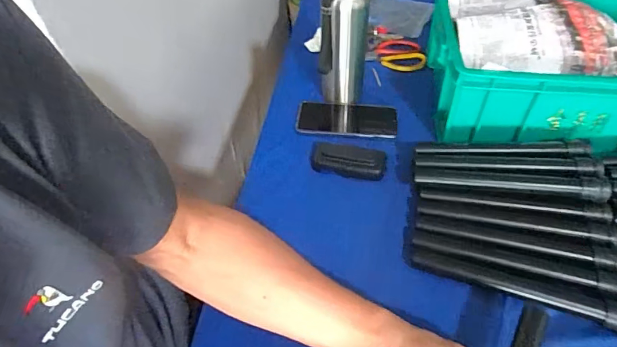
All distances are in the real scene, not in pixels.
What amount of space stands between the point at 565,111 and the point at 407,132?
236mm

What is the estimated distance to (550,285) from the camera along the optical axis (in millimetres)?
451

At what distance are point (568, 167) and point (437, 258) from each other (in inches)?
8.97

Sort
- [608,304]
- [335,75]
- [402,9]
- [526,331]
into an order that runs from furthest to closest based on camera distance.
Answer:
[402,9]
[335,75]
[608,304]
[526,331]

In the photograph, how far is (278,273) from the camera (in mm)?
406

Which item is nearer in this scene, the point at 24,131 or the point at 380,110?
the point at 24,131

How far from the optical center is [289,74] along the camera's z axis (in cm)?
76.8

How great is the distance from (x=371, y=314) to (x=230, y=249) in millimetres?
149

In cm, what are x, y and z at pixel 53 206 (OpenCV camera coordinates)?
(-13.4, 1.7, 23.4)

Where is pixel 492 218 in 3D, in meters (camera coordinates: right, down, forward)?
(0.239, 0.059, 0.515)

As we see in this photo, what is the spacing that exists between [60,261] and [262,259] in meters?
0.188

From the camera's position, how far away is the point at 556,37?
57.1 cm

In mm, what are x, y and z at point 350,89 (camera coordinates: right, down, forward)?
(72, -141, 686)

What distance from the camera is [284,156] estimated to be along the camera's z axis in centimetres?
62.6

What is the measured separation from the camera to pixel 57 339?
0.882 ft

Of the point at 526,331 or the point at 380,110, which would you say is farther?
the point at 380,110

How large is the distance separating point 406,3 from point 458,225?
611mm

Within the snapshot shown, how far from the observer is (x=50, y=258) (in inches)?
9.50

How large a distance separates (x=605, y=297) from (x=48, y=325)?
51.2 cm

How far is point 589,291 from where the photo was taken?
440 mm

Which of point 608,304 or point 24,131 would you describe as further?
point 608,304

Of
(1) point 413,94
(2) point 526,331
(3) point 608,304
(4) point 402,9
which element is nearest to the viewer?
(2) point 526,331

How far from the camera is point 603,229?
48.8cm
